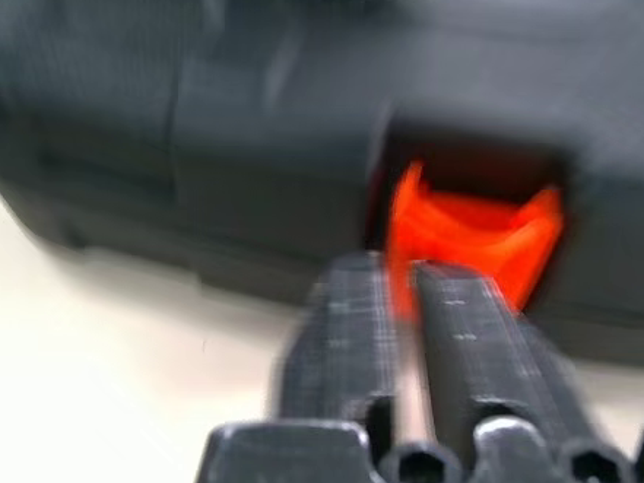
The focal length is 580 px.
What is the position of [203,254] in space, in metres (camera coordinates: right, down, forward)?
(-0.026, 0.003, 0.132)

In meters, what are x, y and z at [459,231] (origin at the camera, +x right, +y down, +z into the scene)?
(0.025, -0.002, 0.104)

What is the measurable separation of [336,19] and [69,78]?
0.184 ft

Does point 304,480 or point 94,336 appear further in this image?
point 94,336

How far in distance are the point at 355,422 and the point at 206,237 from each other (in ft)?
0.245

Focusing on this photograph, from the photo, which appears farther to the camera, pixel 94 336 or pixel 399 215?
pixel 94 336

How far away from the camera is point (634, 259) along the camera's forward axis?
10.5 cm

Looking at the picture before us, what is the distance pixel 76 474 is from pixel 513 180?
107mm

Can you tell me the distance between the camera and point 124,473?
0.122 meters

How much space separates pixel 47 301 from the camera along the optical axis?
0.487ft

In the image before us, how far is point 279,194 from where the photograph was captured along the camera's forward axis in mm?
112

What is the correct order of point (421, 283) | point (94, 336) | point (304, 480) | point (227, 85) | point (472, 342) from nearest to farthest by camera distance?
point (304, 480) < point (472, 342) < point (421, 283) < point (227, 85) < point (94, 336)

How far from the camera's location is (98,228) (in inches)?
5.39

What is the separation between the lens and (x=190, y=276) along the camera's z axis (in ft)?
0.509

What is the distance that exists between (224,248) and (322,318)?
0.182 ft

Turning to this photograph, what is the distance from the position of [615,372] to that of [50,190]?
0.458 feet

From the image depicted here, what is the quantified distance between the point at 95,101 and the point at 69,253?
0.061 m

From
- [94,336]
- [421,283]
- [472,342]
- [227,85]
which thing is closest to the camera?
[472,342]

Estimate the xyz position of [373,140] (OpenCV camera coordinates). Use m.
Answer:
(0.009, -0.018, 0.104)

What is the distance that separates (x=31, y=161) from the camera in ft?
0.409

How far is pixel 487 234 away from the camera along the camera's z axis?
10.6cm

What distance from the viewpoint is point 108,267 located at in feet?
0.511

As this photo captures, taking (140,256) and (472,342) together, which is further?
(140,256)
